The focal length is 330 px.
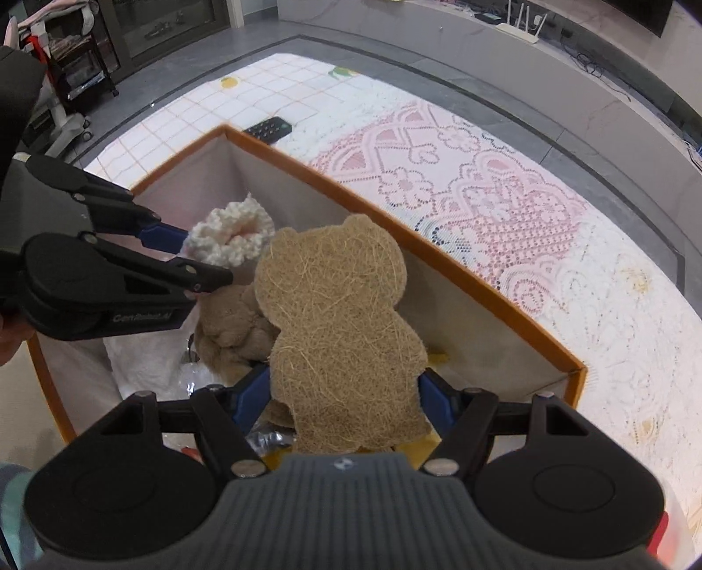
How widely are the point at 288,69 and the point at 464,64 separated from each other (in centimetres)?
119.0

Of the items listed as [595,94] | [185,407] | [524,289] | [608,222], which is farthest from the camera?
[595,94]

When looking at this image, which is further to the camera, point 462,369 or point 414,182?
point 414,182

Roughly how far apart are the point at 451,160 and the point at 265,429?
34.0cm

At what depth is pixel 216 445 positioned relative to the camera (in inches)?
2.44

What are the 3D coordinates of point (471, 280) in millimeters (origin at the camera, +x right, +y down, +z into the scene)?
(62, -8, 155)

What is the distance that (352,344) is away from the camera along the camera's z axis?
12.9cm

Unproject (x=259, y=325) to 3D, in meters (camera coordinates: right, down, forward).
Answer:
(-0.048, 0.016, 0.175)

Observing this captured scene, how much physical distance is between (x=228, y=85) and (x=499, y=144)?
0.44m

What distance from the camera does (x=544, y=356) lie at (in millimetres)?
144

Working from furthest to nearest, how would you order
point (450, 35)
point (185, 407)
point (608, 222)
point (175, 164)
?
point (450, 35), point (608, 222), point (175, 164), point (185, 407)

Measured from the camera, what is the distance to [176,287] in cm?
13.9

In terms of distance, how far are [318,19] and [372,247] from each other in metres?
2.12

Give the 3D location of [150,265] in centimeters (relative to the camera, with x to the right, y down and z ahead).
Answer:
(-9.0, -1.4, 13.0)

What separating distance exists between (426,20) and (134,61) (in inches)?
68.46

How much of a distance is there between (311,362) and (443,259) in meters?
0.08

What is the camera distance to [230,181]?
0.26 m

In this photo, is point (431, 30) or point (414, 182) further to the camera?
point (431, 30)

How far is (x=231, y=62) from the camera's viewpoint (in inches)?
50.47

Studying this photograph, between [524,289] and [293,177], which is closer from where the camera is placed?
[293,177]

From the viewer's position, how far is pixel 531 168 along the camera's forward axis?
354 mm

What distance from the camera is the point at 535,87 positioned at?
103.2 cm

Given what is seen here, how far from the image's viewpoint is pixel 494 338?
0.17 m
